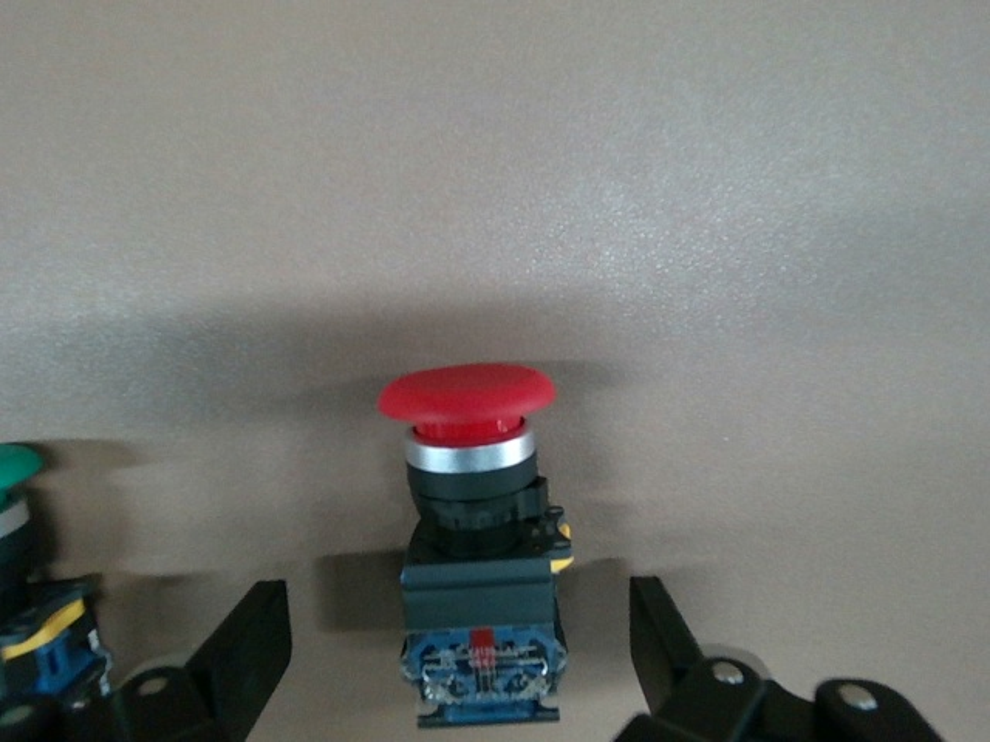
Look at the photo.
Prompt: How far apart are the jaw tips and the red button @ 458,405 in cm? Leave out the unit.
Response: 6.3

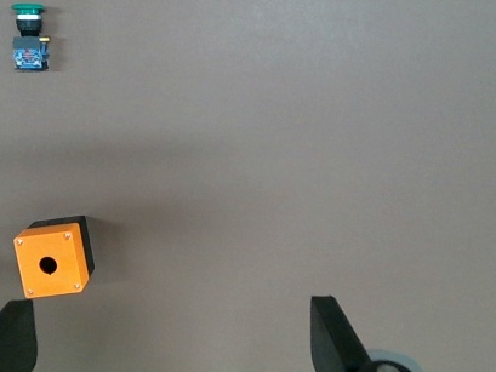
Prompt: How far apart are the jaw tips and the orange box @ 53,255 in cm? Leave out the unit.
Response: 44.1

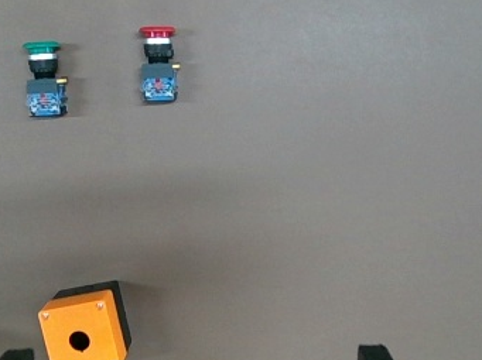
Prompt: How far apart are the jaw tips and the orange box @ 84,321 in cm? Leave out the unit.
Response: 44.1

